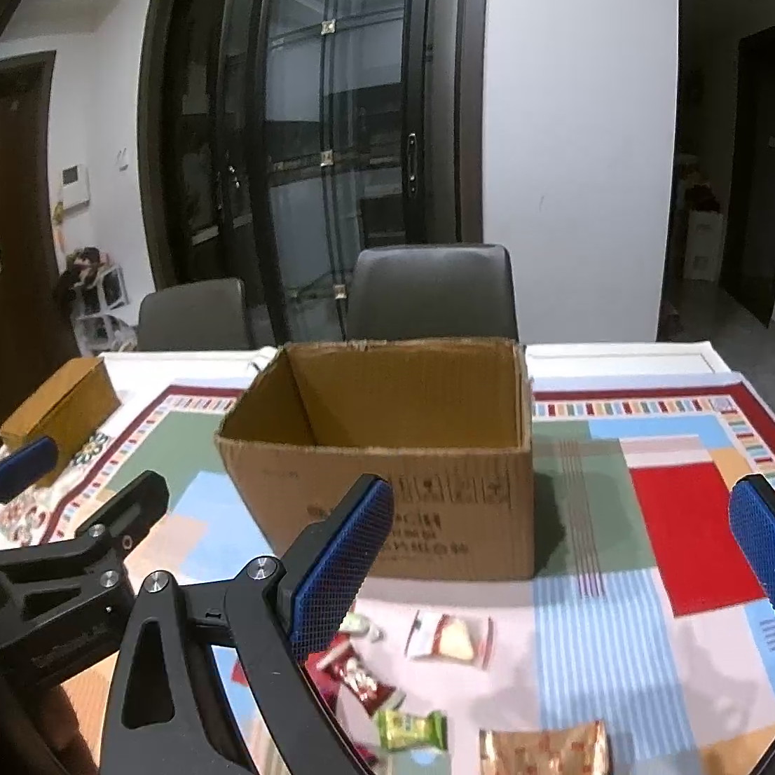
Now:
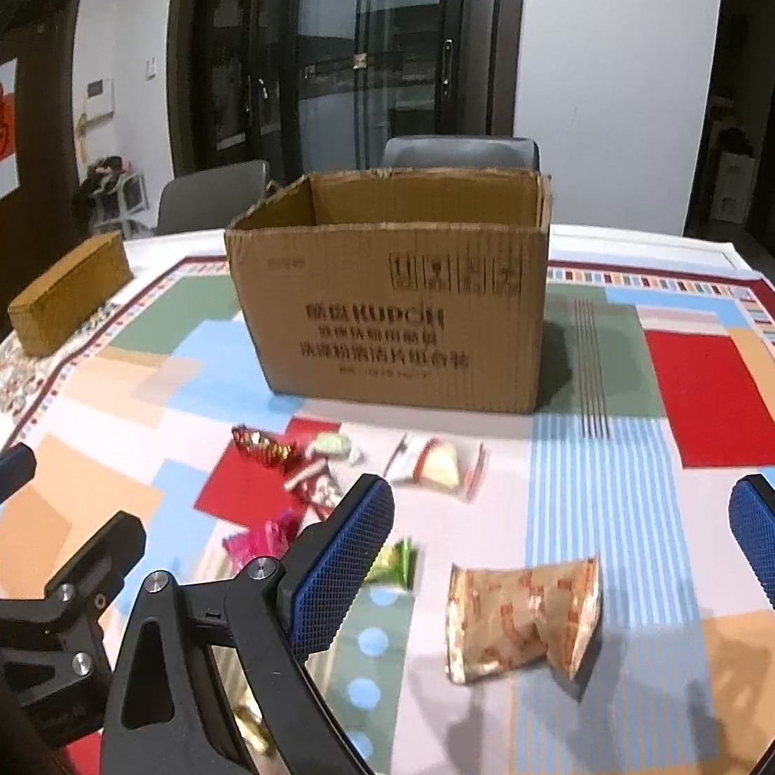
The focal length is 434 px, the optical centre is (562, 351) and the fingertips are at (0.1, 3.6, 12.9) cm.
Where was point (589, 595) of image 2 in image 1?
[598, 752]
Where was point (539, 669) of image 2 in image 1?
out of view
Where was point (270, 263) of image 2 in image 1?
[265, 471]
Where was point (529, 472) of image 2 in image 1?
[535, 640]
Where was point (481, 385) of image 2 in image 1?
[481, 562]
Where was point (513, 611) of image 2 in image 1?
[537, 770]
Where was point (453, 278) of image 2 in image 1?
[445, 492]
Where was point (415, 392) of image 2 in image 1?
[420, 569]
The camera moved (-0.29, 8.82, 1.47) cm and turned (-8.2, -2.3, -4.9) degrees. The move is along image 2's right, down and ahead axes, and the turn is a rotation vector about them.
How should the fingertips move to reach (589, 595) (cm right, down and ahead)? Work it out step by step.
Same point in image 1: (598, 752)
Lens distortion: too large to triangulate
Depth by eye ≈ 17.8 cm
Right of the camera ≈ 1.3 cm
Down from the camera ≈ 11.4 cm
From the fingertips = (right, down, depth) - fingertips = (1.3, 11.4, 17.8) - (0.1, 3.6, 12.9) = (1.2, 7.8, 4.9) cm
Would closing now pinch that exact spot? no
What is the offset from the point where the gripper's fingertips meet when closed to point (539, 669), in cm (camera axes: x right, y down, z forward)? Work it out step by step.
Same point in image 1: out of view, so can't triangulate
Depth by eye ≈ 17.3 cm
Right of the camera ≈ -1.1 cm
Down from the camera ≈ 15.9 cm
From the fingertips = (right, down, depth) - fingertips = (-1.1, 15.9, 17.3) - (0.1, 3.6, 12.9) = (-1.2, 12.3, 4.4) cm
Would closing now pinch that exact spot? no
